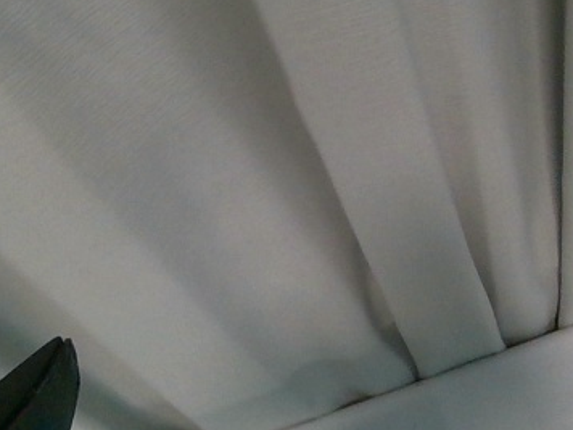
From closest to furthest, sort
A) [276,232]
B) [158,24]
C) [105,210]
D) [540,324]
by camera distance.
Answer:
[158,24] < [105,210] < [276,232] < [540,324]

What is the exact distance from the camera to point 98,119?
21.2 centimetres

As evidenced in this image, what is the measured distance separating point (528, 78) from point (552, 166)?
56 mm

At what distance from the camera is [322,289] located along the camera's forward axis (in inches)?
12.67

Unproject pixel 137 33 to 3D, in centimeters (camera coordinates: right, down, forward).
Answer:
(-4.7, -5.7, 19.9)

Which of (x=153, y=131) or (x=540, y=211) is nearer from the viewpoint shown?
(x=153, y=131)

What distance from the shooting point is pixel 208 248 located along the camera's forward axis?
10.81 inches

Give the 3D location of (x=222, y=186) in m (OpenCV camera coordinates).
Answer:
(-0.025, -0.012, 0.254)

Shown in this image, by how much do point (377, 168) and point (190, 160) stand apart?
70 mm

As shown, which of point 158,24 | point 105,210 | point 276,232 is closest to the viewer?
point 158,24

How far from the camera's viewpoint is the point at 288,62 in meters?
0.20

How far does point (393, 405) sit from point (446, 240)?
168 millimetres

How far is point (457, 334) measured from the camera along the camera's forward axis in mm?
371

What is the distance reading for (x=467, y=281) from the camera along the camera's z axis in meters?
0.32

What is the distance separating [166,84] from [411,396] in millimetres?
285

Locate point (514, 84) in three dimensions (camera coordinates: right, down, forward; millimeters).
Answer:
(90, -52, 256)

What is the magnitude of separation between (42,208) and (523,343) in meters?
0.32

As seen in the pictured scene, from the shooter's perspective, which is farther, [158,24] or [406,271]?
[406,271]

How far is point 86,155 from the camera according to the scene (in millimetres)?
218

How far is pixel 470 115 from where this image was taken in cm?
25.4

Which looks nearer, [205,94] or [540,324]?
[205,94]

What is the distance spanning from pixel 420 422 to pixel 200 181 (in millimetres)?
243

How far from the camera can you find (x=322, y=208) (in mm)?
282
